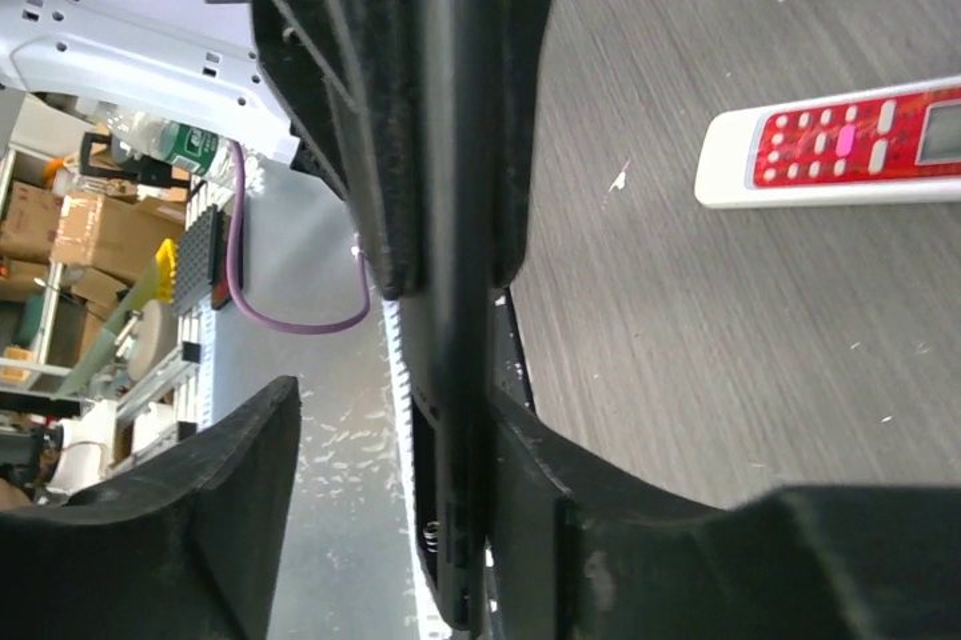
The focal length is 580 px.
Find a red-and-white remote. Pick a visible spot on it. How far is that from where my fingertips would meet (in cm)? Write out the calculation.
Where the fingertips would meet: pixel (386, 387), depth ≈ 14.9 cm
Red-and-white remote: pixel (860, 147), depth ≈ 26.6 cm
Ahead = object depth − fingertip depth = 26.6 − 14.9 = 11.7 cm
Right of the fingertips ≈ 21.8 cm
Down from the fingertips ≈ -9.8 cm
Total distance = √(ahead² + right² + down²) = √(11.7² + 21.8² + (-9.8)²) = 26.6 cm
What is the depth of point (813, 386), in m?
0.272
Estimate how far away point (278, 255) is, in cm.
70.6
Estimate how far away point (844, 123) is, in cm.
27.2
